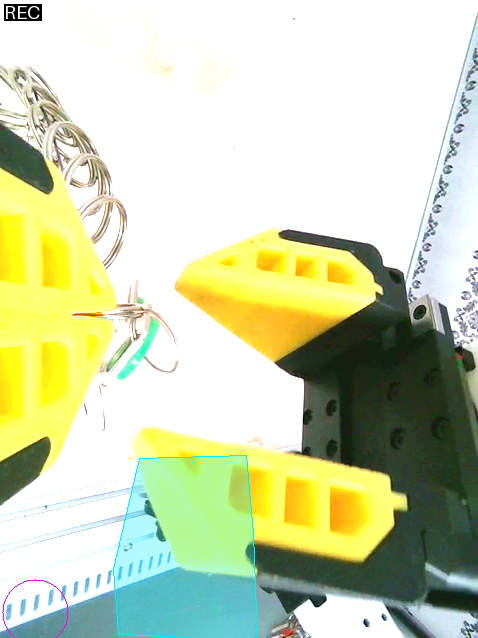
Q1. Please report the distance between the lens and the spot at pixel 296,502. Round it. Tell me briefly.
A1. Looks like 4 in.

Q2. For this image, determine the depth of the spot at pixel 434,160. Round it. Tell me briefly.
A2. Roughly 20 in.

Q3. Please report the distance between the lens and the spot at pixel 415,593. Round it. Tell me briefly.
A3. Close to 3 in.

